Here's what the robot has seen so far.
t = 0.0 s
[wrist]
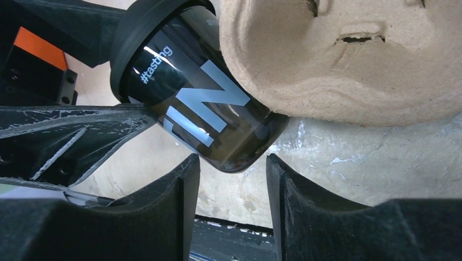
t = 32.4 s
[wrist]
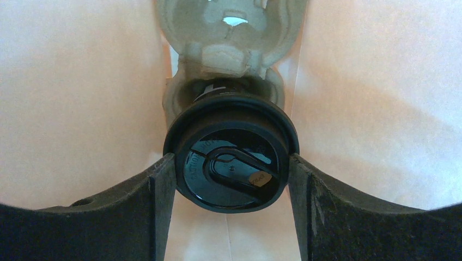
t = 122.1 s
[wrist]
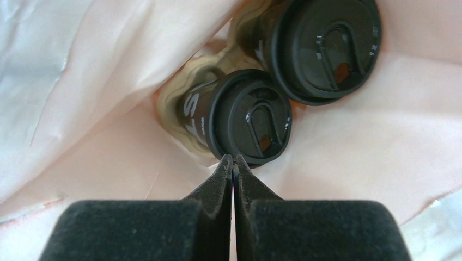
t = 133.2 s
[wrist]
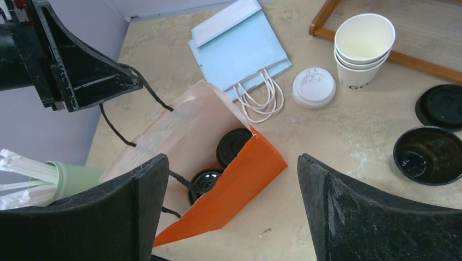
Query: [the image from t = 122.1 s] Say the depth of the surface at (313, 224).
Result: Around 32 mm
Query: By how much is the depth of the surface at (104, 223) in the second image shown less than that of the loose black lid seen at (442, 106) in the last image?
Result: 351 mm
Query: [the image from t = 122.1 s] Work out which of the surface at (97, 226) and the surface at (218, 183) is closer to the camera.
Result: The surface at (97, 226)
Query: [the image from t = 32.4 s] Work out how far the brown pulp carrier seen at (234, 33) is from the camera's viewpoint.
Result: Around 174 mm
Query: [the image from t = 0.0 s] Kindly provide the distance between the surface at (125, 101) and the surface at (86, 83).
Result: Around 270 mm
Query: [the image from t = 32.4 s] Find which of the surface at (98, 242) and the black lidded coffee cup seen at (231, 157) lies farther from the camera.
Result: The black lidded coffee cup seen at (231, 157)
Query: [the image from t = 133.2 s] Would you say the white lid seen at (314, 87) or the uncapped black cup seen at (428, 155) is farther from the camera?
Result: The white lid
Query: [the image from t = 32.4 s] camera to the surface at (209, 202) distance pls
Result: Around 157 mm
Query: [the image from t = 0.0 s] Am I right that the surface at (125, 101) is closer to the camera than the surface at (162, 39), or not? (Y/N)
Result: N
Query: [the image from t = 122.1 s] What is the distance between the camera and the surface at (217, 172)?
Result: Around 110 mm
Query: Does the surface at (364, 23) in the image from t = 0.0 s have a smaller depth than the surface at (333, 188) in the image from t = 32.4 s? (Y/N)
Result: N
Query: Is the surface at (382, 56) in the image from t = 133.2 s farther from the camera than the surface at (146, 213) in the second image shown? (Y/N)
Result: Y
